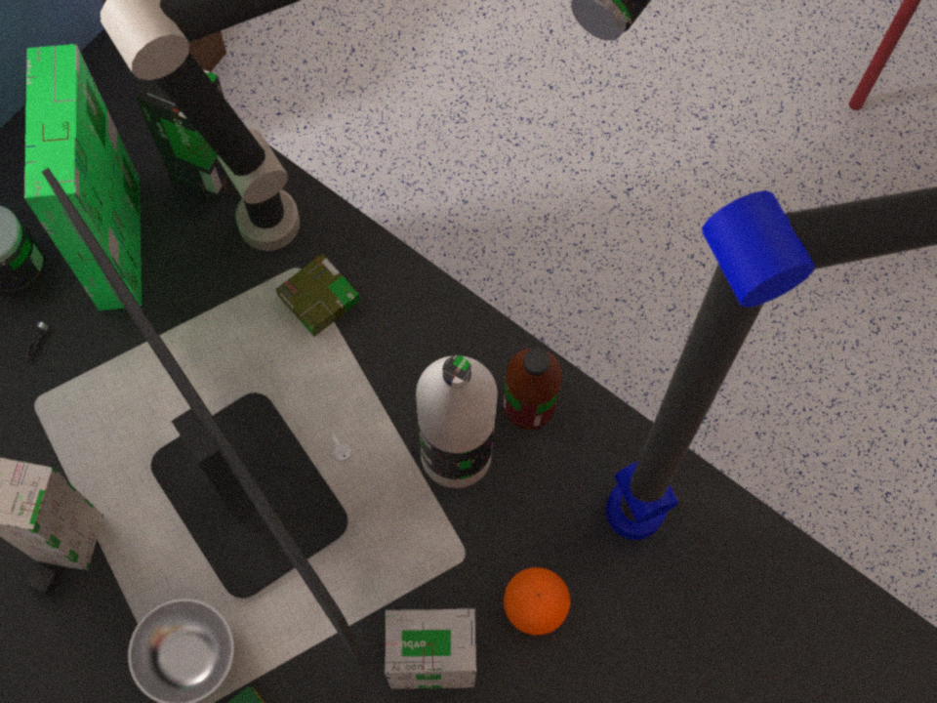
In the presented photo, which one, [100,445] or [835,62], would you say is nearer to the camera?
[100,445]

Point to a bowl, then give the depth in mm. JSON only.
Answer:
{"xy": [181, 651], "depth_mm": 1540}

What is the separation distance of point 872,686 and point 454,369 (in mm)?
647

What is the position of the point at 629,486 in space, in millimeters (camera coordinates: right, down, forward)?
(183, 154, 1491)

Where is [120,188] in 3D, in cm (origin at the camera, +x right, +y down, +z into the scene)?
(-43.4, -20.3, 163.4)

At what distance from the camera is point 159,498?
1608mm

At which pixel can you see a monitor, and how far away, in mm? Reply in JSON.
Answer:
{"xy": [266, 458], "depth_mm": 1617}

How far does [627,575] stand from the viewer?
1581mm

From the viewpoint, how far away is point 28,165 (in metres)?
1.41

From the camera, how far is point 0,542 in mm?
1587

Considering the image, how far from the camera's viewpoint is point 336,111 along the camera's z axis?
2667 millimetres

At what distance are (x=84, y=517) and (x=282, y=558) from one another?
23.6 cm

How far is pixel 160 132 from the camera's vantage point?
64.10 inches

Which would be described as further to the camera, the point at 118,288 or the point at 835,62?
the point at 835,62

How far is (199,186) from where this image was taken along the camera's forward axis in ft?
5.70

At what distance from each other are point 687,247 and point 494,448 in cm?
106.5

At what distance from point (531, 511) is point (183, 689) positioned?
1.513 feet

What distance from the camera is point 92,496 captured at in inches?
63.31

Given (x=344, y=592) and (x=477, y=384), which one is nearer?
(x=477, y=384)
